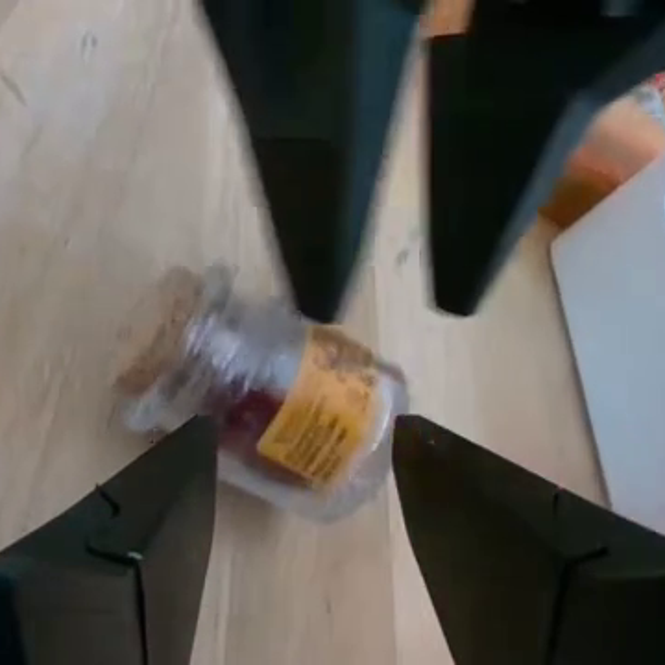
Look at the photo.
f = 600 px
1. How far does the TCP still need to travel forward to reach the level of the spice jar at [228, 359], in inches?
about 0.4 in
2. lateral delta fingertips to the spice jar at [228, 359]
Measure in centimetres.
1.4 cm to the left
